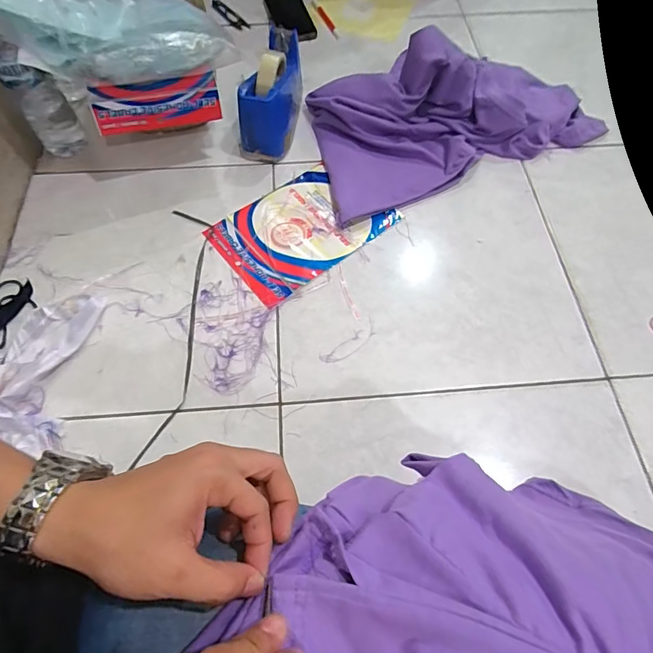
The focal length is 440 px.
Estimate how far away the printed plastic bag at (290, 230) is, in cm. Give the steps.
Opposite edges: (263, 305), (400, 212)
True size ≈ 24.4 cm
Size in the image = √((400 - 263)² + (305 - 212)²) = 166 px
Distance from the camera = focal length · true size / size in the image = 440 · 24.4 / 166 = 64.7 cm
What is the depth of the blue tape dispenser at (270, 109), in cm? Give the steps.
Opposite edges: (283, 29), (257, 158)
True size ≈ 21.0 cm
Size in the image = √((283 - 257)² + (158 - 29)²) = 132 px
Distance from the camera = focal length · true size / size in the image = 440 · 21.0 / 132 = 70.0 cm
